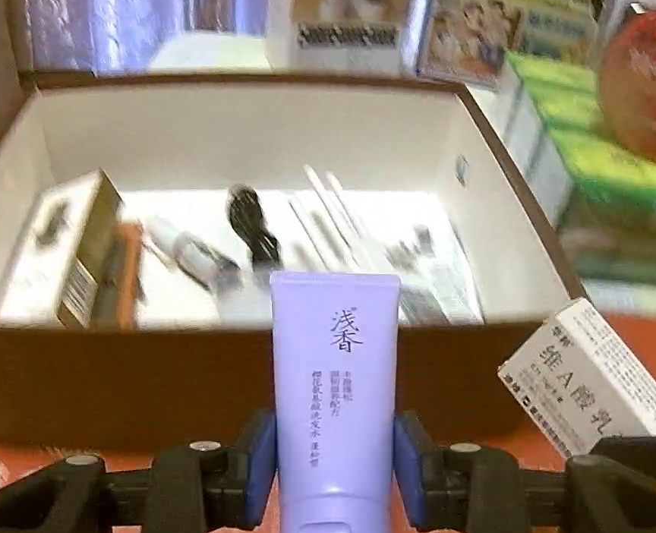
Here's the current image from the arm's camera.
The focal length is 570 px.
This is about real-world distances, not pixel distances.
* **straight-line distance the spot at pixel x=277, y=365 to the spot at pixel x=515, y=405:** 20.4 cm.
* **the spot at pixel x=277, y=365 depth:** 16.0 cm.
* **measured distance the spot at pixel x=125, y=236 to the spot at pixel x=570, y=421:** 33.9 cm.
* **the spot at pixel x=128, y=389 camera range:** 25.8 cm.
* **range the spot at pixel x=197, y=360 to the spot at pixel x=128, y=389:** 4.4 cm.
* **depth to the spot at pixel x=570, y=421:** 19.0 cm.
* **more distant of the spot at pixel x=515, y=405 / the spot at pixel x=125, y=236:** The spot at pixel x=125, y=236.
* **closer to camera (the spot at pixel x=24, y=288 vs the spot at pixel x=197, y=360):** The spot at pixel x=197, y=360.
